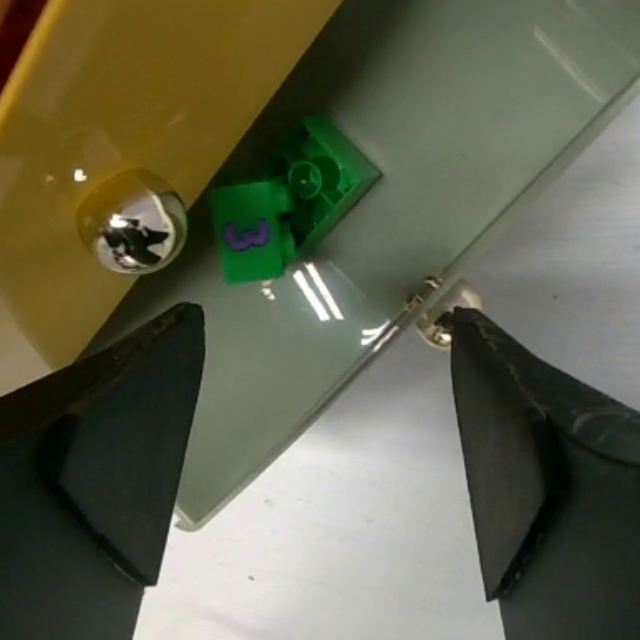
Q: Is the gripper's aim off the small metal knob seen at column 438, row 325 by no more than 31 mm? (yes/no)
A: No.
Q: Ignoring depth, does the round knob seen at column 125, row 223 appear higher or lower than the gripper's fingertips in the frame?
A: Higher.
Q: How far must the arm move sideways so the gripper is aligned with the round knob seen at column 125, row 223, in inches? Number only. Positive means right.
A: -1.6
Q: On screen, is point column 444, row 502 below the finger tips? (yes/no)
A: Yes.
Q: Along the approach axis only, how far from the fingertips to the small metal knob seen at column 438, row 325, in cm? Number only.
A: 2.6
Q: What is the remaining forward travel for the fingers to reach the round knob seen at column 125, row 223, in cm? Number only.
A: 0.7
